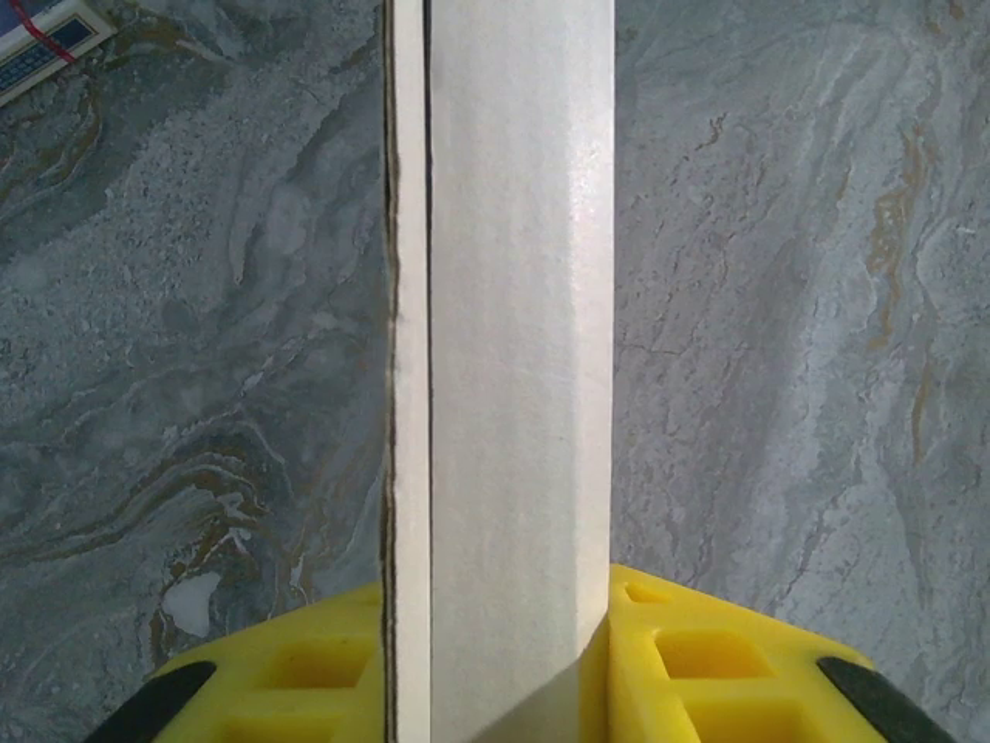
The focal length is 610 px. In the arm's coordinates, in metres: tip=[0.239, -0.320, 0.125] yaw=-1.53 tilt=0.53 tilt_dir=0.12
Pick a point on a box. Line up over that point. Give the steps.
Box: at (518, 310)
Where the gripper would land: (511, 601)
Gap right in the picture ~ 0.003 m
Gap up in the picture ~ 0.040 m
Picture right, in the arm's axes = (cos(yaw), sin(yaw)) = (cos(-1.53), sin(-1.53)) = (0.041, -0.999)
Picture up, in the arm's axes = (-sin(yaw), cos(yaw)) = (0.999, 0.041)
Move = gap right * picture right + gap up * picture up = 0.003 * (0.041, -0.999) + 0.040 * (0.999, 0.041) = (0.040, -0.001) m
Goal = tip + move = (0.239, -0.320) + (0.040, -0.001) = (0.279, -0.321) m
Distance to move = sqrt(0.040**2 + (-0.001)**2) = 0.040 m
Lined up before the move (within 0.02 m)? 0.040 >= 0.02, so no
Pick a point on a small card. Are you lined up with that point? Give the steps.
Small card: at (34, 45)
Where the gripper would land: (511, 601)
Gap right in the picture ~ -0.161 m
Gap up in the picture ~ 0.152 m
Picture right, in the arm's axes = (cos(yaw), sin(yaw)) = (cos(-1.53), sin(-1.53)) = (0.041, -0.999)
Picture up, in the arm's axes = (-sin(yaw), cos(yaw)) = (0.999, 0.041)
Move = gap right * picture right + gap up * picture up = -0.161 * (0.041, -0.999) + 0.152 * (0.999, 0.041) = (0.145, 0.167) m
Goal = tip + move = (0.239, -0.320) + (0.145, 0.167) = (0.384, -0.153) m
Distance to move = sqrt(0.145**2 + 0.167**2) = 0.221 m
Lined up (within 0.02 m)? 0.221 >= 0.02, so no
